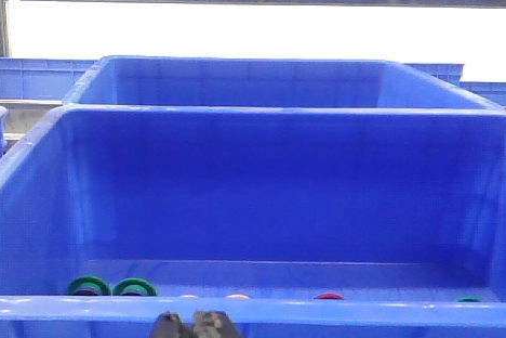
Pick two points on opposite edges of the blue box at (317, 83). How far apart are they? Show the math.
Actual size ≈ 42.9 cm
Edge pixels: (79, 80), (454, 86)
Size in pixels = √((454 − 79)² + (86 − 80)²) = 375 px
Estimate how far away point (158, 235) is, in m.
0.53
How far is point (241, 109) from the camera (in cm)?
48.6
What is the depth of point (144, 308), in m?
0.21
